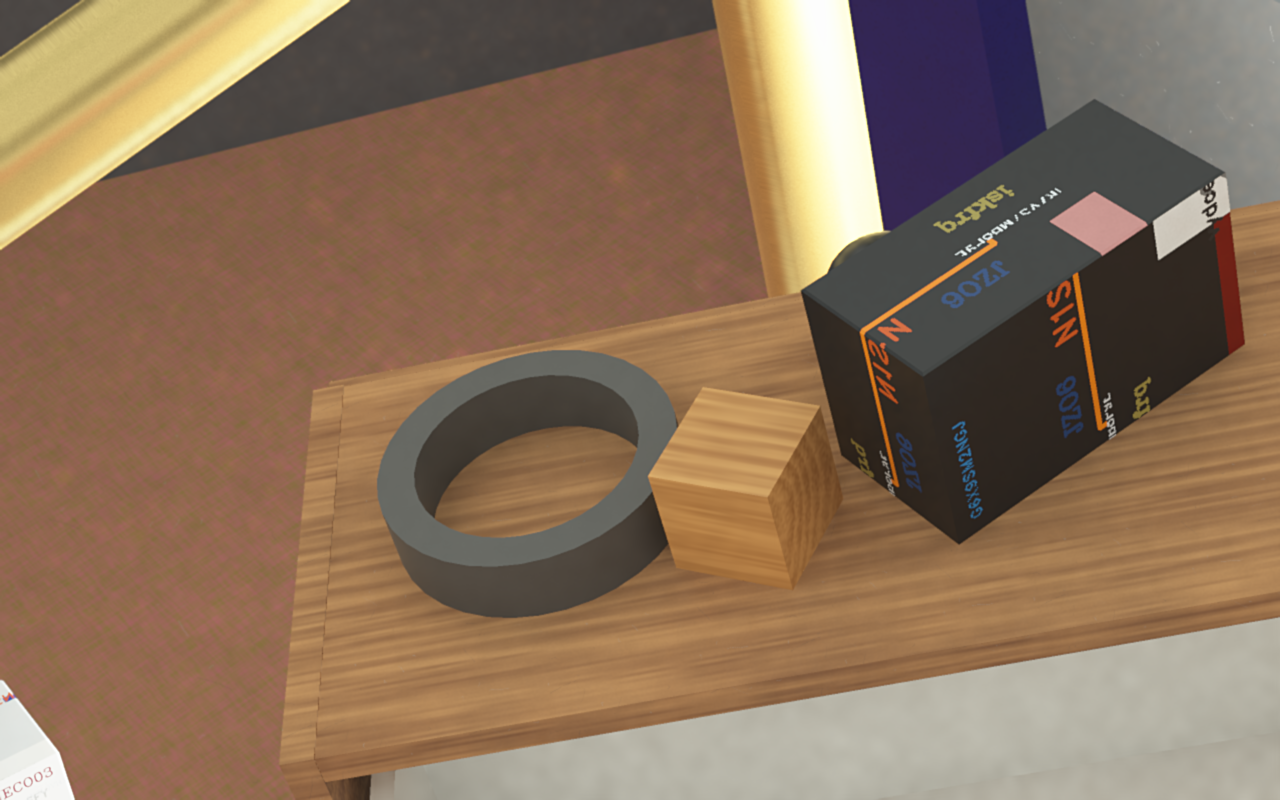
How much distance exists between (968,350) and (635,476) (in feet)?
0.407

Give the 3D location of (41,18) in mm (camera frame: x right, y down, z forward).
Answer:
(-728, -464, 3468)

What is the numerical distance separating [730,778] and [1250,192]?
2.555ft

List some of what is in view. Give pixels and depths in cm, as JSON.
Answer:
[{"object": "cube", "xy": [747, 487], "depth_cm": 87.2}]

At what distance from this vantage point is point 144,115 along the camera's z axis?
43.82 inches

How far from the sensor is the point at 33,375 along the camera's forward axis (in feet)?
11.033

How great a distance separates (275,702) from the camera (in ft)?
9.421

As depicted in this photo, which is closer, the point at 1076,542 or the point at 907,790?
the point at 1076,542

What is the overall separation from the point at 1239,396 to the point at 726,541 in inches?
6.79

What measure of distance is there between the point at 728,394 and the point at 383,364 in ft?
7.698

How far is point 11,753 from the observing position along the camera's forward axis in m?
1.245

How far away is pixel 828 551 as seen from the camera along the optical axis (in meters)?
0.903

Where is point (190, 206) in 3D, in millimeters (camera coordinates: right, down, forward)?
(-559, -241, 3546)

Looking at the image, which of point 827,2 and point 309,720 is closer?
point 309,720

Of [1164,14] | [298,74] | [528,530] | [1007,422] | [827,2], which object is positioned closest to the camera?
[1007,422]

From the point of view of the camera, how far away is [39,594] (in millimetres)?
3073

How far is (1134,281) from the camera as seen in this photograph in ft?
2.891

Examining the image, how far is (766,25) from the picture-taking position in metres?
1.256
